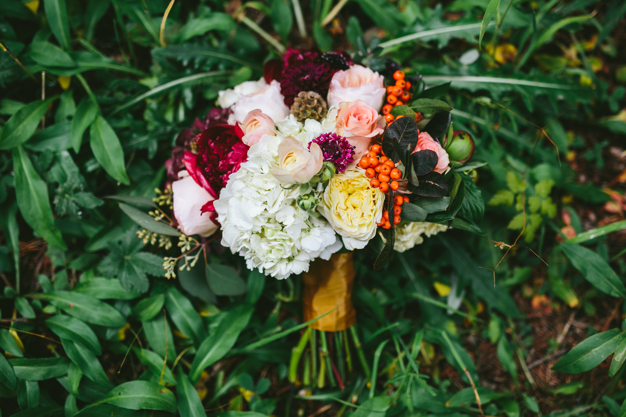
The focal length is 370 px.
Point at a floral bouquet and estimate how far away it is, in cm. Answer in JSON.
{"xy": [321, 172], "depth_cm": 32.2}
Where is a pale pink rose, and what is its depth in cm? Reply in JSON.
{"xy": [191, 207], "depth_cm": 36.4}
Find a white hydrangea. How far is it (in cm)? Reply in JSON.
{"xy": [270, 218], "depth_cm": 32.3}
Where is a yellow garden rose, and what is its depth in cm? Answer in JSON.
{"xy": [352, 207], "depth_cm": 31.9}
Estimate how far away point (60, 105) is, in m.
0.469
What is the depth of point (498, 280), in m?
0.527
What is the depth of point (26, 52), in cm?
44.9
